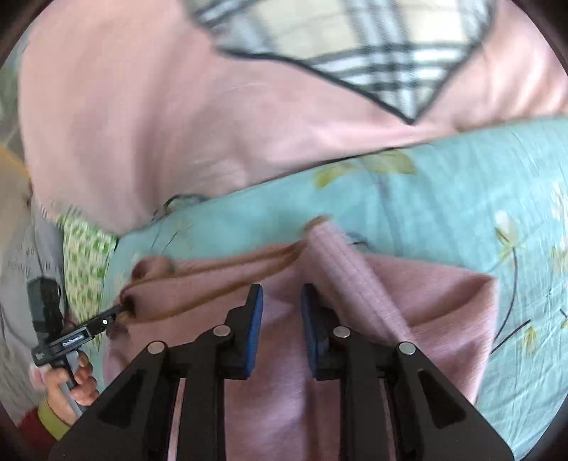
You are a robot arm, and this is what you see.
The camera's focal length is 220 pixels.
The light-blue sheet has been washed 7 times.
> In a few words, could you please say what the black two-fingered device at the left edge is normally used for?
Gripping and picking up objects
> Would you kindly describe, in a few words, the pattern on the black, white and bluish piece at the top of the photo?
A plaid check pattern
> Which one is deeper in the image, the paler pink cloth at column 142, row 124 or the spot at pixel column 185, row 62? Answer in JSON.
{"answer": "paler pink cloth at column 142, row 124"}
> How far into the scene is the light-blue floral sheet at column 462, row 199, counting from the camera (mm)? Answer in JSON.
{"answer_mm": 80}
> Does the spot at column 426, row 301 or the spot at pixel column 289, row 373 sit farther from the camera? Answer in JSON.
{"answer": "spot at pixel column 289, row 373"}
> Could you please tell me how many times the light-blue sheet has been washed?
The light-blue sheet has been washed 7 times.
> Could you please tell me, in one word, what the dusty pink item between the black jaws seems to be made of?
Fabric
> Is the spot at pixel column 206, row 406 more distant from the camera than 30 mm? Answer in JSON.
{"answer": true}
